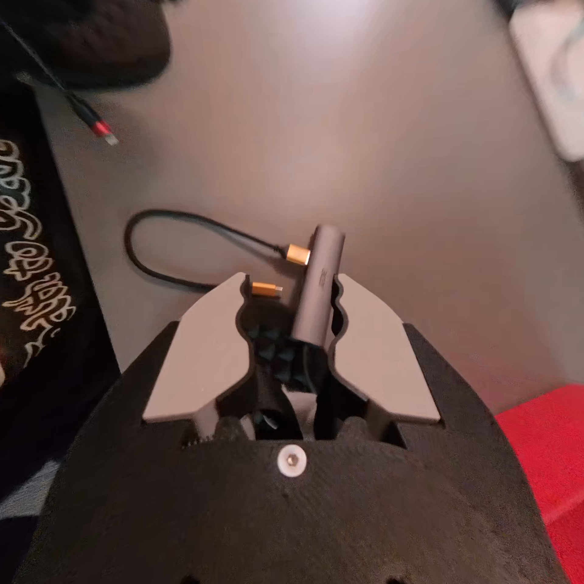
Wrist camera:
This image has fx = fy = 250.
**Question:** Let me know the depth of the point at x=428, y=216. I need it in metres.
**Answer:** 0.270 m

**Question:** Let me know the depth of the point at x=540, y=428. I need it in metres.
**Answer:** 0.209 m

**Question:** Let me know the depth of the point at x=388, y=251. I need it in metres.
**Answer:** 0.254 m

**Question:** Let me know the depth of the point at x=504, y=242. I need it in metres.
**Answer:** 0.290 m

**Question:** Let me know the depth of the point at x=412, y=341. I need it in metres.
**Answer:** 0.084 m

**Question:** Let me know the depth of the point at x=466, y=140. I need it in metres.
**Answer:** 0.297 m

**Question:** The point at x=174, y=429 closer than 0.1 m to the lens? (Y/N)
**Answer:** Y

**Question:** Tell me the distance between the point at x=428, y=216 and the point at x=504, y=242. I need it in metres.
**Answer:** 0.106 m

